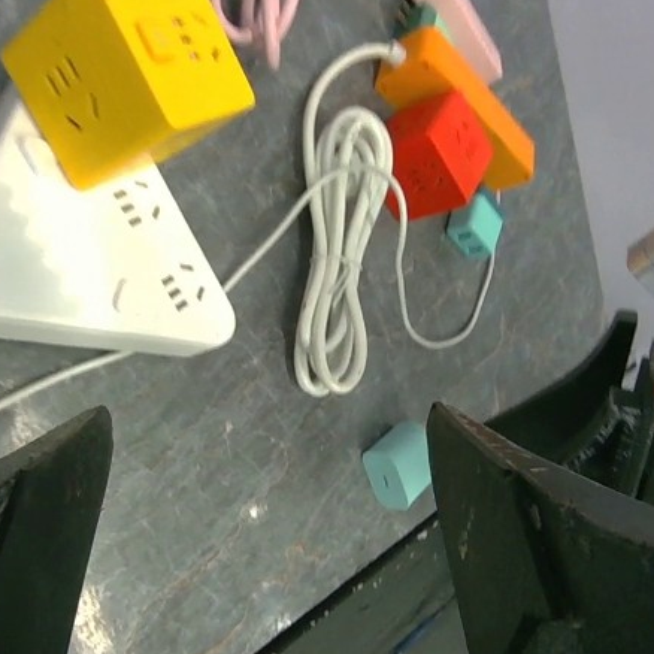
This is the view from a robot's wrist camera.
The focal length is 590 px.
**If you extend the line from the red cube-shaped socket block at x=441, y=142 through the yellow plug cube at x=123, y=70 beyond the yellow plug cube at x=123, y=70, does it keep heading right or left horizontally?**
Left.

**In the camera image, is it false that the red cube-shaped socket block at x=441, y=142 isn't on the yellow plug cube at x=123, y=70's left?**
No.

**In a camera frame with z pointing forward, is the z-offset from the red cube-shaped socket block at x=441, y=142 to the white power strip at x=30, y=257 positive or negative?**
Negative.

